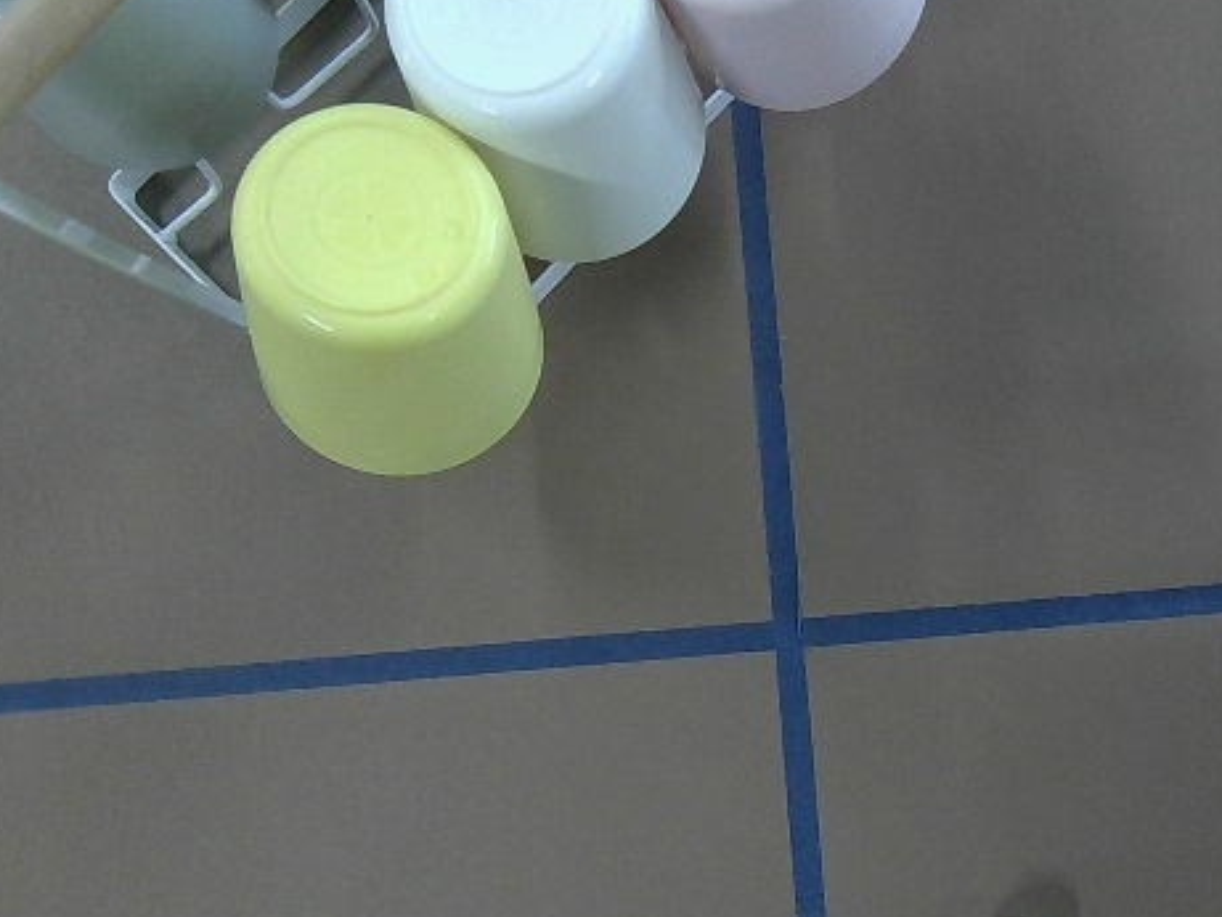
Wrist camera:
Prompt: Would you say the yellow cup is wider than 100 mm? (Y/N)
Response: N.

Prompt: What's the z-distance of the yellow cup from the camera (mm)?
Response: 265

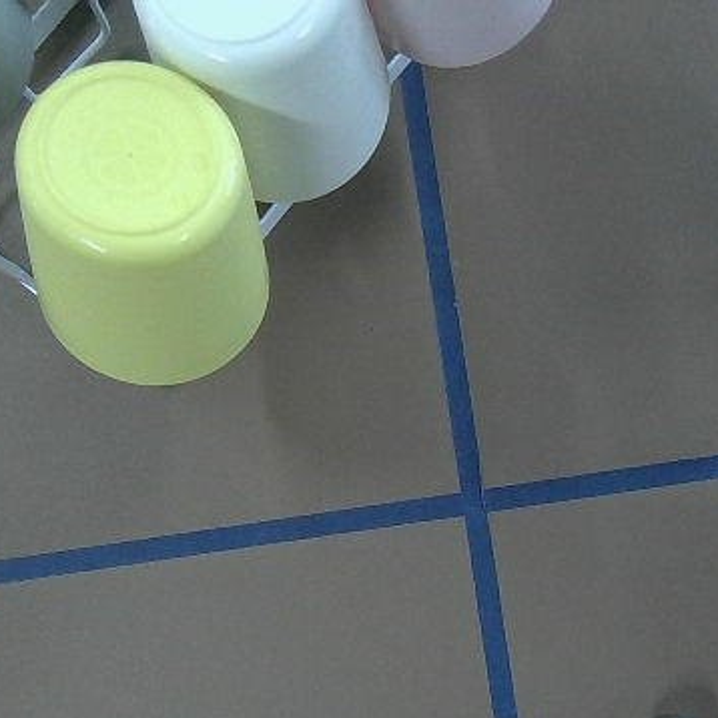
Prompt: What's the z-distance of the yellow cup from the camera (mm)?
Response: 238

